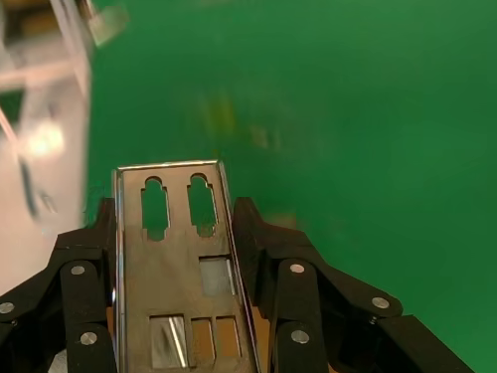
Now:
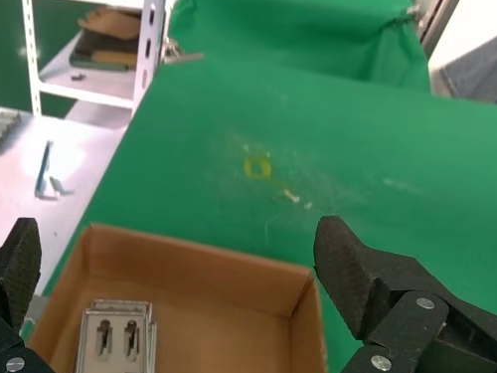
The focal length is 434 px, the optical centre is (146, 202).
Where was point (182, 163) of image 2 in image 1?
[153, 143]
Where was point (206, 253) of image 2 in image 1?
hidden
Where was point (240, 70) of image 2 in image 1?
[170, 14]
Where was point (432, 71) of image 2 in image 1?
out of view
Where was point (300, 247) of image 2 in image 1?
[287, 183]
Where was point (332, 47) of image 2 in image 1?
out of view
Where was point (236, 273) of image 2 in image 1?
hidden
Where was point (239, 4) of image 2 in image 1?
out of view
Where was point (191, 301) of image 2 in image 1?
hidden
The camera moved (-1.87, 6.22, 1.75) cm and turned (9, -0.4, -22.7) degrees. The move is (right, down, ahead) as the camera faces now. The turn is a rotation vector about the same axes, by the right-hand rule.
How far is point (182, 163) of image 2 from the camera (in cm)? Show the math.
In image 1: (153, 143)
Lens distortion: small
Without the rotation = (153, 143) rotated by (-9, 0.4, 22.7) degrees = (165, 218)
Parallax in y = 218 − 163 = 55 px
Pixels from centre = 218 − 202 = 16 px
Depth = (focal length × move down − pixels from centre × move ahead) / parallax = (434 × 6.22 − 16 × 1.75) / 55 = (2699.48 − 28) / 55 = 2671.48 / 55 = 48.6 cm
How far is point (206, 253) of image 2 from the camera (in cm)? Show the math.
In image 1: hidden, so can't triangulate
Depth by eye ≈ 32.7 cm
